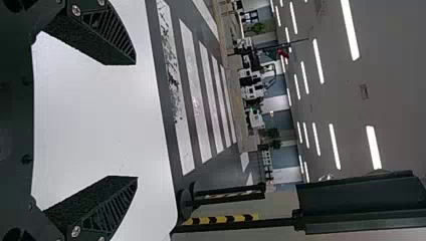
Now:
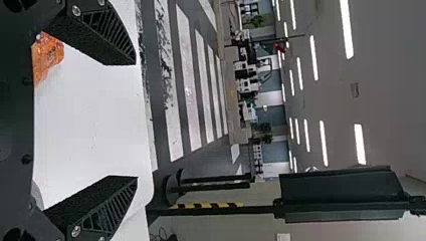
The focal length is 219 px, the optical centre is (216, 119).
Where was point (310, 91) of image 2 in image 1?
[317, 95]
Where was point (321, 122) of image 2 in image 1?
[330, 124]
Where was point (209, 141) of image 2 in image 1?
[219, 151]
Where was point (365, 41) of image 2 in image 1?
[370, 42]
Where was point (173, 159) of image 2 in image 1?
[185, 172]
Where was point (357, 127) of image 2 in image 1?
[369, 129]
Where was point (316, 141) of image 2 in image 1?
[327, 144]
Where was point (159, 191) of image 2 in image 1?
hidden
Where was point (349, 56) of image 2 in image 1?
[354, 58]
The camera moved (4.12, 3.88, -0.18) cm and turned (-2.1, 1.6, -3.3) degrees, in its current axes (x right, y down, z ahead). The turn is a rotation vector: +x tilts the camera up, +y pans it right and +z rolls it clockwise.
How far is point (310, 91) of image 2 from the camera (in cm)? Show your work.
In image 1: (317, 95)
Lens distortion: small
Corrected for the turn = (317, 95) rotated by (2.1, -1.6, 3.3) degrees = (312, 93)
Disparity in x = 312 - 310 = 2 px, too small to triangulate
Estimated depth ≈ 697.5 cm
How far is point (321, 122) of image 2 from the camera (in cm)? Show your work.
In image 1: (330, 124)
Lens distortion: small
Corrected for the turn = (330, 124) rotated by (2.1, -1.6, 3.3) degrees = (322, 122)
Disparity in x = 322 - 321 = 1 px, too small to triangulate
Estimated depth ≈ 610.8 cm
